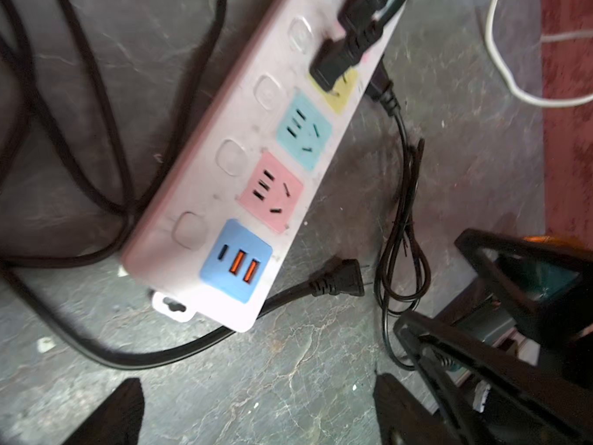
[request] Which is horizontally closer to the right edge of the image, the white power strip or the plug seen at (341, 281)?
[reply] the plug
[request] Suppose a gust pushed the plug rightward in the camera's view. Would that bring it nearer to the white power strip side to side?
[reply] no
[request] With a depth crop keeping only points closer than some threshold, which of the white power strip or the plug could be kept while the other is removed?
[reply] the white power strip
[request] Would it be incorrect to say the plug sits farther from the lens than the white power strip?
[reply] no
